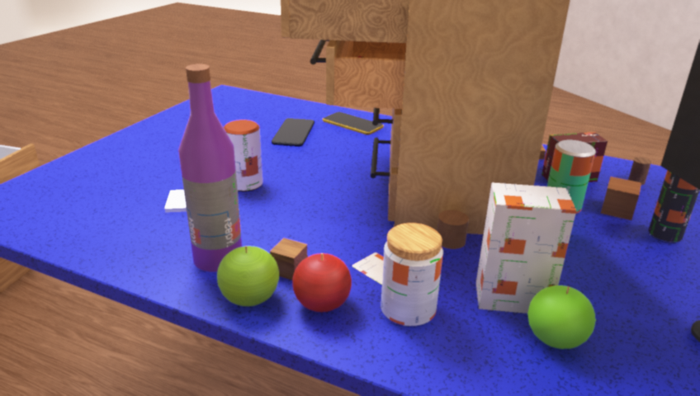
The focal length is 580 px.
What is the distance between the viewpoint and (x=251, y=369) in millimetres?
1731

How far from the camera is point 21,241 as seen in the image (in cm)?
92.8

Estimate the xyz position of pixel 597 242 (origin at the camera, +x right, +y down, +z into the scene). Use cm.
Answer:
(41.1, 7.3, 96.1)

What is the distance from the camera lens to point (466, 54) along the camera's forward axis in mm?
831

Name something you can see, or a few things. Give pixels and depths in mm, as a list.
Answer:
- can [246, 153]: 1049 mm
- jar [411, 274]: 722 mm
- cube [289, 256]: 836 mm
- cylinder [452, 228]: 915 mm

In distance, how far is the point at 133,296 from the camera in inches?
32.29

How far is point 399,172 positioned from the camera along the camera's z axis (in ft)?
3.051

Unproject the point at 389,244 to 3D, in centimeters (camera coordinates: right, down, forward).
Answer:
(5.0, 5.9, 73.2)

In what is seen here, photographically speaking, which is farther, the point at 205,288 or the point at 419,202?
the point at 419,202

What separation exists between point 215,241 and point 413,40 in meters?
0.407

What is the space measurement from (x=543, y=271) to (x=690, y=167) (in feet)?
0.945

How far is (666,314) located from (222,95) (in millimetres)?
1181

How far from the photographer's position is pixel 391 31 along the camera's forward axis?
0.837m

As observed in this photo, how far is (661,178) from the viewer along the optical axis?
117.4 centimetres

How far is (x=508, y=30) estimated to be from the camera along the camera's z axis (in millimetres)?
811

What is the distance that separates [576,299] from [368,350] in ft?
0.868

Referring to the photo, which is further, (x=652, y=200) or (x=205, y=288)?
(x=652, y=200)

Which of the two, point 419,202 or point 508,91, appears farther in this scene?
point 419,202
